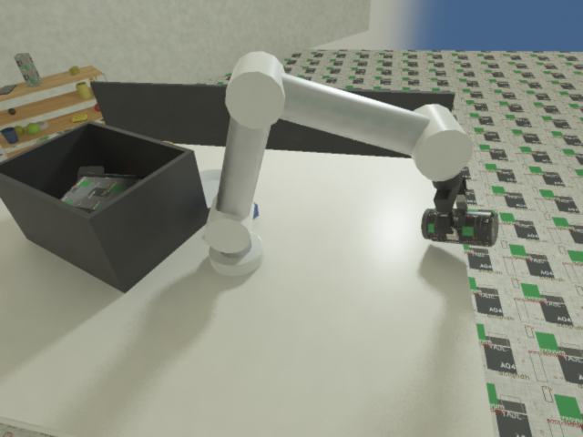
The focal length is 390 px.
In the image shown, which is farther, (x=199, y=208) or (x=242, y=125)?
(x=199, y=208)

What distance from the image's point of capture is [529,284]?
1.93 metres

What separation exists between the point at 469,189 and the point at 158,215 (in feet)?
7.33

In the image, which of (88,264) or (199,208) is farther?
(199,208)

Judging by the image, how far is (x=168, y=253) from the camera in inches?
38.50

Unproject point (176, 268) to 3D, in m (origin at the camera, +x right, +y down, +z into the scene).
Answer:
(-0.280, 0.121, 0.949)

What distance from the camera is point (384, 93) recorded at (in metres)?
1.37

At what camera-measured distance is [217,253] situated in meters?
0.93

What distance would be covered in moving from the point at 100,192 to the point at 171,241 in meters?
0.21

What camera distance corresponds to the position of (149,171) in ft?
3.56

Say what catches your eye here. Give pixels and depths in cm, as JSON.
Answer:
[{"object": "jar", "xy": [465, 227], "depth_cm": 85.2}]

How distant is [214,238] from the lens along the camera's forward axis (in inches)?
33.65

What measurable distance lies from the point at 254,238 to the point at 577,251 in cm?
197.9

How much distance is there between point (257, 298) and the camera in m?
0.86

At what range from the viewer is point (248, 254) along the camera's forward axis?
3.026 ft

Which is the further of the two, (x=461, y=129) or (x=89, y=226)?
(x=89, y=226)

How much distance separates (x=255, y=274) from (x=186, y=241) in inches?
9.00

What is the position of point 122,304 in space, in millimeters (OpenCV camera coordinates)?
(-376, 192, 869)
